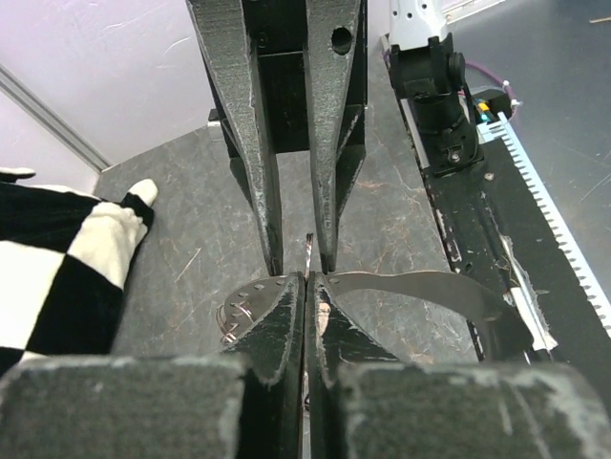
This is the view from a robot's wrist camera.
Query: Give the depth of the point at [208, 289] relative to the camera. Measure in metres. Answer in JSON.
Result: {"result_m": 0.624}
Query: Give the depth of the point at [185, 21] relative to the camera. Measure in metres. Answer in JSON.
Result: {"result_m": 0.779}
Query: Give the depth of the point at [188, 115] relative to the camera. Measure in metres. Answer in JSON.
Result: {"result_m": 0.937}
